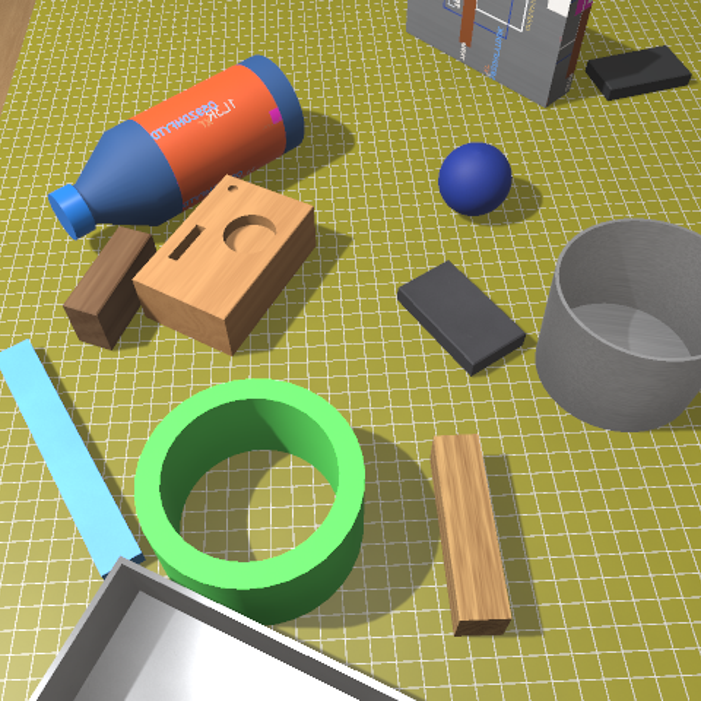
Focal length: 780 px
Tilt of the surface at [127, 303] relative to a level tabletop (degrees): 90
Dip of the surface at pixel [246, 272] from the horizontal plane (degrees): 0
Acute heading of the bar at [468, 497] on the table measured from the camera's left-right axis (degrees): 87
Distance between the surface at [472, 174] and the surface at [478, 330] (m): 0.095
